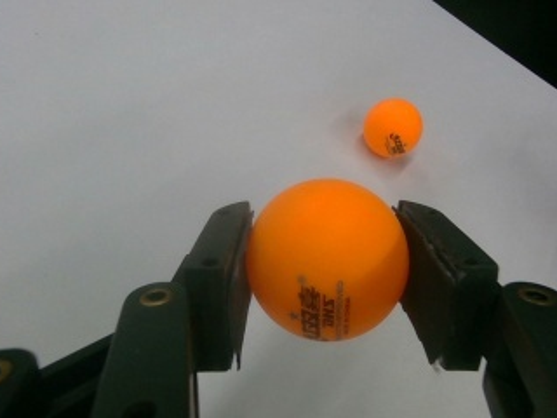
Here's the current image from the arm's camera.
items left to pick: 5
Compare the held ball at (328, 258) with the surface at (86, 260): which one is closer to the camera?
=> the held ball at (328, 258)
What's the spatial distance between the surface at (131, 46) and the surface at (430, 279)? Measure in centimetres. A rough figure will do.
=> 26 cm
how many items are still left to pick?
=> there are 5 items left to pick.
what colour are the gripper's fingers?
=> black or very dark
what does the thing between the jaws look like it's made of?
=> smooth plastic
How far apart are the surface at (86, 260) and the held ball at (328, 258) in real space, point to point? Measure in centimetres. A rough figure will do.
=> 15 cm
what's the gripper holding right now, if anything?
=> it's holding an orange ball with dark printing on it.
